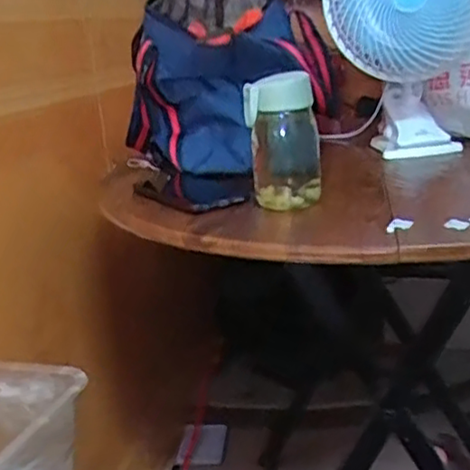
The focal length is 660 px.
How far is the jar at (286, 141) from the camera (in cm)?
67.7
